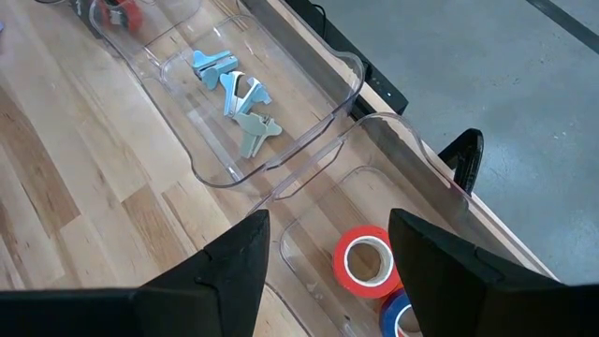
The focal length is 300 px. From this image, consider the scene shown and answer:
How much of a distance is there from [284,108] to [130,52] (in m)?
0.233

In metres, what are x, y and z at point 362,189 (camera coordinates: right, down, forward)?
(0.064, 0.023, 0.334)

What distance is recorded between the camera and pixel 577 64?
1.255 metres

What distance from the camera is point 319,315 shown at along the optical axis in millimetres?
301

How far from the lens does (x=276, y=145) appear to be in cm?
35.6

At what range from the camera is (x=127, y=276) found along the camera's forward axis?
0.326 meters

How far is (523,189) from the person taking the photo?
1138 millimetres

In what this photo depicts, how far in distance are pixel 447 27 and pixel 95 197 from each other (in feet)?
4.933

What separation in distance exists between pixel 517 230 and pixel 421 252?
50.53 inches

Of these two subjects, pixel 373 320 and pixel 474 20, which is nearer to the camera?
pixel 373 320

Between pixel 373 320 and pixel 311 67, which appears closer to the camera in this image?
pixel 373 320

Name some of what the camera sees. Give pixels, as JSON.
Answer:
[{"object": "clear plastic tray", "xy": [309, 220]}]

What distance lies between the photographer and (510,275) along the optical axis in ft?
0.199

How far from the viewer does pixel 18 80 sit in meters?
0.408

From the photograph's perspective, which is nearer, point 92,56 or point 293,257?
point 293,257

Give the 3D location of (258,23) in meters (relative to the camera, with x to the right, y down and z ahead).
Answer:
(-0.062, -0.196, 0.406)

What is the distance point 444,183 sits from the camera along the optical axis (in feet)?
0.980
